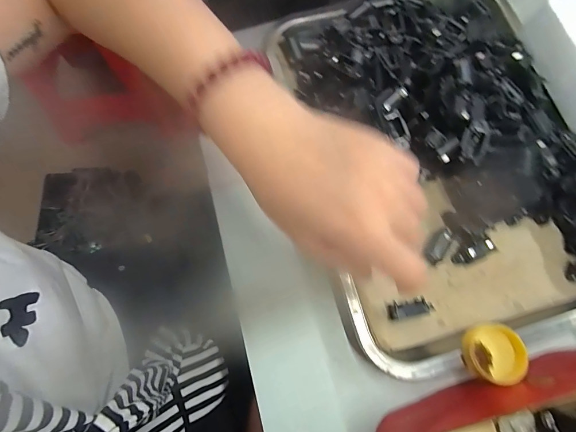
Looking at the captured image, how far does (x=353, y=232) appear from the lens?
17.8 cm

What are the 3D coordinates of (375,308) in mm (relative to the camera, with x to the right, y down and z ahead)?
(73, 77, 284)

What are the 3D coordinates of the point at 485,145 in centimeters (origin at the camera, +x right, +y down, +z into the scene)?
(15.8, -5.7, 27.2)

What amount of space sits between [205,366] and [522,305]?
33.0 centimetres

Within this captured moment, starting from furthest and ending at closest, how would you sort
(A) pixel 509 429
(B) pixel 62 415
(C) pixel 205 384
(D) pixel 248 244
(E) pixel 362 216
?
1. (C) pixel 205 384
2. (D) pixel 248 244
3. (B) pixel 62 415
4. (A) pixel 509 429
5. (E) pixel 362 216

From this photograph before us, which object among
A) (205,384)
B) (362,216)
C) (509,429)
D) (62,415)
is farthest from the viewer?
(205,384)

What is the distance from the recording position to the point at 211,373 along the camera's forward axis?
400 mm

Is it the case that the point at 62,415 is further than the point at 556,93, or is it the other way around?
the point at 556,93

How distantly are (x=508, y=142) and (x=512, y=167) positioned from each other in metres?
0.03

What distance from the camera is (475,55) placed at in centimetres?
30.1

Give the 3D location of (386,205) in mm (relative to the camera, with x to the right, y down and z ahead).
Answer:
(50, -5, 173)

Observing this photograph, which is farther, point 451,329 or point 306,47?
point 306,47

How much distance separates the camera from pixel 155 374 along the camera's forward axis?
329mm

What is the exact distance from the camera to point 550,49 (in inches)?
11.82

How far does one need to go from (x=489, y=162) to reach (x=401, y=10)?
0.553 feet

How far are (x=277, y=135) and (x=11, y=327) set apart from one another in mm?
192

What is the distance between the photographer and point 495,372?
0.24 meters

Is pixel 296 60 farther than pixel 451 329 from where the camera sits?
Yes

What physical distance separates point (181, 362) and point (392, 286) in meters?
0.26

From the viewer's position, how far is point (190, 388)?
0.39 metres

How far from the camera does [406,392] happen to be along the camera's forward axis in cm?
26.7

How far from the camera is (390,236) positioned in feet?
0.58

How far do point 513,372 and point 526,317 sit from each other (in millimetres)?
61
